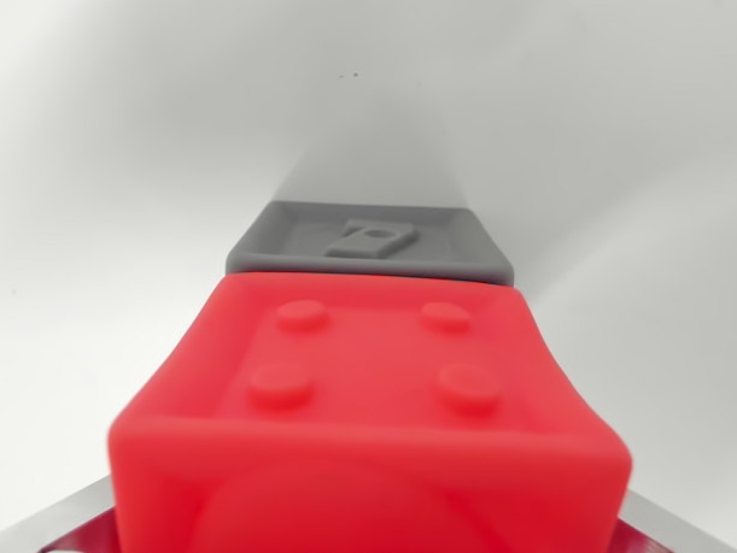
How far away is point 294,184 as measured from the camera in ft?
0.532

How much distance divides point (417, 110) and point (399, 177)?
0.018 meters

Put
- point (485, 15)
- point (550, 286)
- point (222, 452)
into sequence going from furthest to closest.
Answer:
point (550, 286) > point (485, 15) > point (222, 452)

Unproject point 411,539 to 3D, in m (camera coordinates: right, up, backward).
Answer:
(0.005, -0.030, -0.070)

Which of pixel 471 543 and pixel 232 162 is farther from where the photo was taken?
pixel 232 162

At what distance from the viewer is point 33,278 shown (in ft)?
0.563

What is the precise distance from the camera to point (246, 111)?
6.16 inches

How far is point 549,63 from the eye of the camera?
0.496 ft

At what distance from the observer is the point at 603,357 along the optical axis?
0.576ft

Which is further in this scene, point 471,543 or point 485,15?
point 485,15

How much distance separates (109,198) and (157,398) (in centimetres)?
11.0

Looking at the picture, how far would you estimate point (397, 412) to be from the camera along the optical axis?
0.070 m

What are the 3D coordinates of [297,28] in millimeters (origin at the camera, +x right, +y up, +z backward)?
(-17, 61, -150)

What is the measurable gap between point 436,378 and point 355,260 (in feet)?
0.147

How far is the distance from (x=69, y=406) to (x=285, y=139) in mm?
104

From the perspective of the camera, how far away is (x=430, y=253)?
129 mm

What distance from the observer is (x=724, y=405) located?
18.0cm

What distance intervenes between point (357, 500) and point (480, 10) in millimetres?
123

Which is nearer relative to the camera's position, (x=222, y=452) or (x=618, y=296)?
(x=222, y=452)

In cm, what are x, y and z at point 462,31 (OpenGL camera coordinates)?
(2.3, 6.0, -15.0)

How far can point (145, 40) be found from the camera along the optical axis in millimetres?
152

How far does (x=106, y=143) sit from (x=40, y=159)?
1.8cm

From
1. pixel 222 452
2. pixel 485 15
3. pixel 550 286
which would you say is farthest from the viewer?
pixel 550 286
